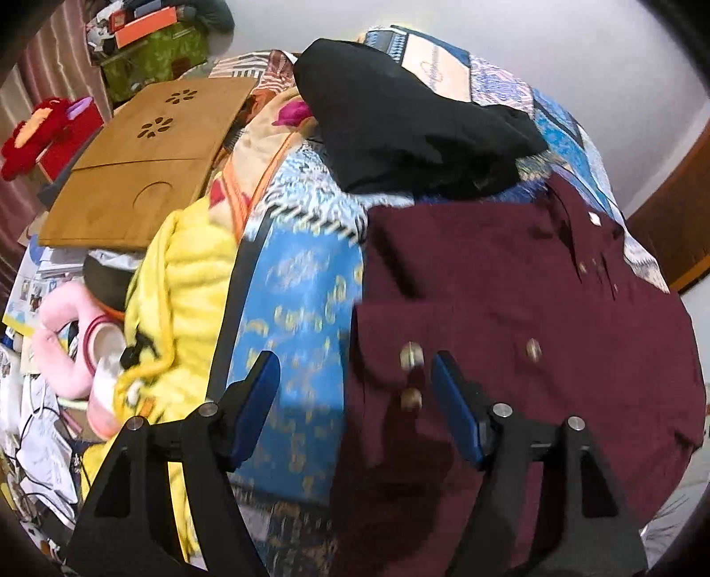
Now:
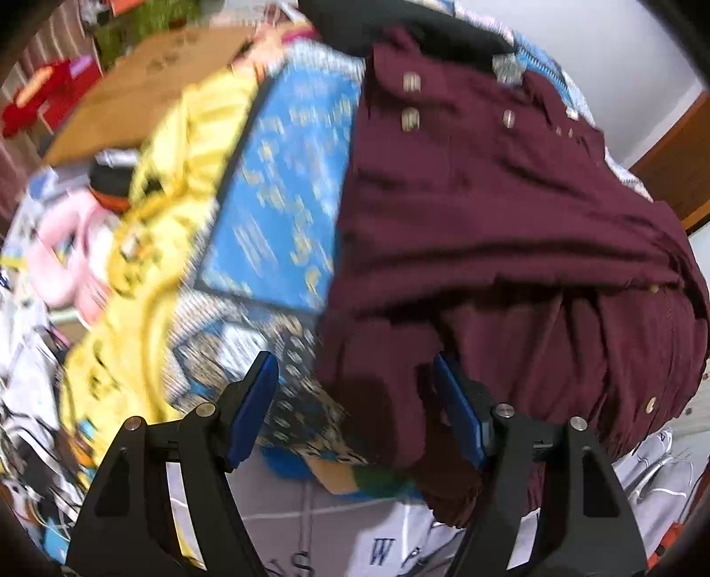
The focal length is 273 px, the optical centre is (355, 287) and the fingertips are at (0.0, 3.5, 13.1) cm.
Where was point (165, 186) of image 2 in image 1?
[156, 348]
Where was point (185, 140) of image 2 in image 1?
[167, 308]
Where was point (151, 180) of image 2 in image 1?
[141, 336]
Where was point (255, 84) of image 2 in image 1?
[234, 244]
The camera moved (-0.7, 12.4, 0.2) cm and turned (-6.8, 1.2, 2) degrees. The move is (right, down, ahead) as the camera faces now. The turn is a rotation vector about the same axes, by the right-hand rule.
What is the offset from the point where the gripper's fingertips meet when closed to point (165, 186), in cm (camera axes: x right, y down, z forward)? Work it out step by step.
Same point in image 1: (156, 348)
Lens distortion: too large to triangulate
Estimated depth ≈ 18.0 cm
Right of the camera ≈ -16.2 cm
Down from the camera ≈ -8.6 cm
Offset = (right, down, depth) − fingertips = (-16.2, -8.6, 18.0) − (0.0, 3.5, 13.1) = (-16.2, -12.1, 4.9) cm
Would the fingertips close on that exact spot? no
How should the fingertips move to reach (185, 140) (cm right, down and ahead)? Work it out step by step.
Same point in image 1: (167, 308)
Lens distortion: too large to triangulate
Estimated depth ≈ 17.1 cm
Right of the camera ≈ -14.2 cm
Down from the camera ≈ -12.3 cm
Offset = (right, down, depth) − fingertips = (-14.2, -12.3, 17.1) − (0.0, 3.5, 13.1) = (-14.2, -15.8, 4.0) cm
Would the fingertips close on that exact spot? no
